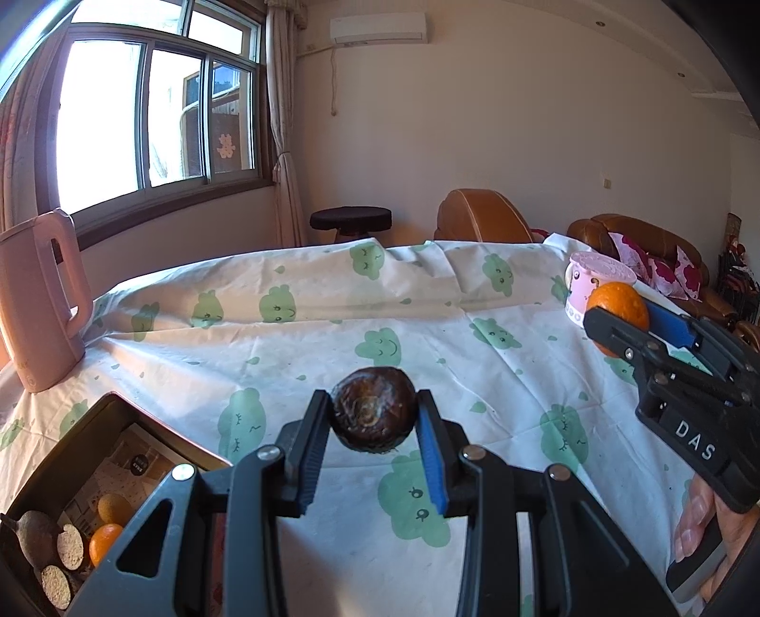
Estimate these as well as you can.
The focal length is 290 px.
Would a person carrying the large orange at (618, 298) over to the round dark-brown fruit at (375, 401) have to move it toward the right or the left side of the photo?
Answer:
left
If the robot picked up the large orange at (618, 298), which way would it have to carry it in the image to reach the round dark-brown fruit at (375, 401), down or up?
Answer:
down
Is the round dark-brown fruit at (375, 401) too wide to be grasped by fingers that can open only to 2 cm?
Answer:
Yes.
